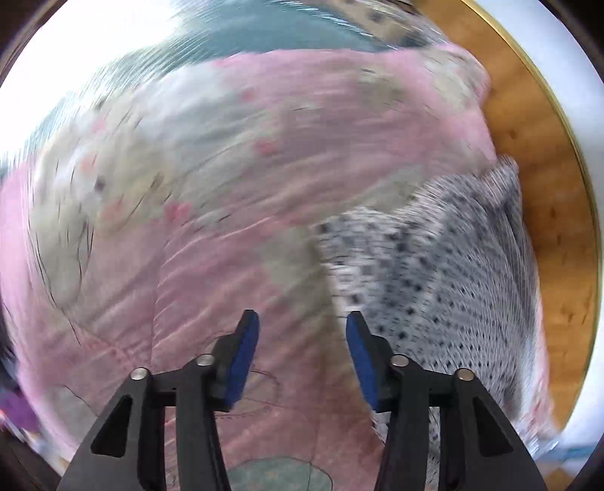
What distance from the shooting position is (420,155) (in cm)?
25.0

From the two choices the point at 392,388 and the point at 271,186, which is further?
the point at 271,186

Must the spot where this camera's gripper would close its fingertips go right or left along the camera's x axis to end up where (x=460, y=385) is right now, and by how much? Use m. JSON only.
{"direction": "right", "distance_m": 0.056}

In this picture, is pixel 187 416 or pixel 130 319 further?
pixel 130 319

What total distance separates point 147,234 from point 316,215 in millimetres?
136

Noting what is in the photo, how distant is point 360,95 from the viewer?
0.820ft

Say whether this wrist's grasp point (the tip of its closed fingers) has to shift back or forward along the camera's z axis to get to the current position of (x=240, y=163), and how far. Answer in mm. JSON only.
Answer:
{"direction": "forward", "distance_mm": 51}

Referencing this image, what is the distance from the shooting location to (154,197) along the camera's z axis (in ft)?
0.502

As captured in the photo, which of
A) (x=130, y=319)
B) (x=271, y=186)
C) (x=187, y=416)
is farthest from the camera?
(x=271, y=186)

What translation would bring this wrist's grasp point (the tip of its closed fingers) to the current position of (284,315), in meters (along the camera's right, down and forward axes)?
(-0.012, 0.009, 0.029)

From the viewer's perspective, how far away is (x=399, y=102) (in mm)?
273

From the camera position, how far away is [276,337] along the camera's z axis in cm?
15.3

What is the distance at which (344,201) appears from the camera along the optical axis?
198mm

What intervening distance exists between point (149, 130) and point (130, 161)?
0.036m

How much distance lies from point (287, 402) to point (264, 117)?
9.76 inches

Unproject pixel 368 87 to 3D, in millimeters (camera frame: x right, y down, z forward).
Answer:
(95, -237, 261)

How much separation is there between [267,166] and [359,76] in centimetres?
23.2

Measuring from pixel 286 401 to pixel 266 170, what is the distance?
0.600ft

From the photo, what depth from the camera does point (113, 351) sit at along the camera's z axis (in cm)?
11.9

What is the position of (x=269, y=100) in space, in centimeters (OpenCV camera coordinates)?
(-3.4, -16.1, 20.5)

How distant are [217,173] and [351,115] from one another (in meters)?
0.172

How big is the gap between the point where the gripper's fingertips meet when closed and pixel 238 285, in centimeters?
5.3

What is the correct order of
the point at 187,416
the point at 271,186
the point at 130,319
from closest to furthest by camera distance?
the point at 187,416
the point at 130,319
the point at 271,186

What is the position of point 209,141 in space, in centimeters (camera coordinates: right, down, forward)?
(-8.1, -9.9, 17.6)

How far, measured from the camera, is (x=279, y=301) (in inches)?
6.35

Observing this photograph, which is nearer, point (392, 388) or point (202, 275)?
point (392, 388)

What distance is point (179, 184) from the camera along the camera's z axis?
162 millimetres
